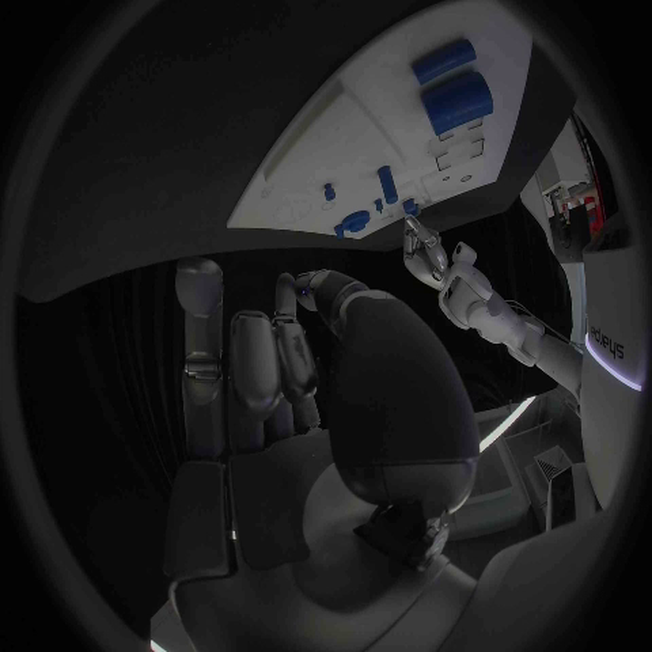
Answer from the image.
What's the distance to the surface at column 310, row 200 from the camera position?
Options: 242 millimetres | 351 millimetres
242 millimetres

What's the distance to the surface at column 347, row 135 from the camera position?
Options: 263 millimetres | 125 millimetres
125 millimetres

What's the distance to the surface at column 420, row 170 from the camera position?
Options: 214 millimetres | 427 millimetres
214 millimetres

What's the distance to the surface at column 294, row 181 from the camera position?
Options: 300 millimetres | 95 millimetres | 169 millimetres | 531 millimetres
169 millimetres

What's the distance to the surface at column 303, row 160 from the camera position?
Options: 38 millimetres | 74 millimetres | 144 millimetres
144 millimetres

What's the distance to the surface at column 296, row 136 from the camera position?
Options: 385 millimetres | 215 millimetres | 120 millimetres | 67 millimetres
120 millimetres

